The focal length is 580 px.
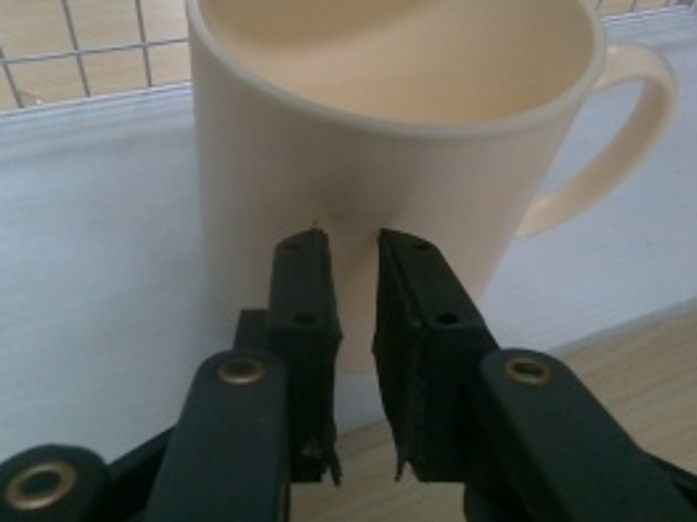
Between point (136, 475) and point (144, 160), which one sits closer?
point (136, 475)

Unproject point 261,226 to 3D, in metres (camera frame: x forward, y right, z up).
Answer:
(0.116, -0.018, 0.007)

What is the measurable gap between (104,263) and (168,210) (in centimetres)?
2.8

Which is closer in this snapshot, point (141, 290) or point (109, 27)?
point (141, 290)

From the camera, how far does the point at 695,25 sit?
1.047 ft

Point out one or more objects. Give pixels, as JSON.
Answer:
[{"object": "cream mug", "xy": [385, 125]}]

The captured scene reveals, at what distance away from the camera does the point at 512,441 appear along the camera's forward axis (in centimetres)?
6.4

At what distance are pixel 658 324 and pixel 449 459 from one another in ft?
0.524

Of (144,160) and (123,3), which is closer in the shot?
(144,160)

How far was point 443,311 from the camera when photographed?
8.1 centimetres

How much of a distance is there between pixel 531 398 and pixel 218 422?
3.6 centimetres

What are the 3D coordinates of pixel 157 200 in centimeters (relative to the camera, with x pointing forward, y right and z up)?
(19.2, -6.6, 2.1)

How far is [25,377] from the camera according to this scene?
149 millimetres

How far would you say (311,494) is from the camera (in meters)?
0.159

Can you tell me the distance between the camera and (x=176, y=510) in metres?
0.051

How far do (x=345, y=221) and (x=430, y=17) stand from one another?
0.299 feet

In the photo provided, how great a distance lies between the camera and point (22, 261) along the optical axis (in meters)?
0.170

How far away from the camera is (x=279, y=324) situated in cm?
7.8
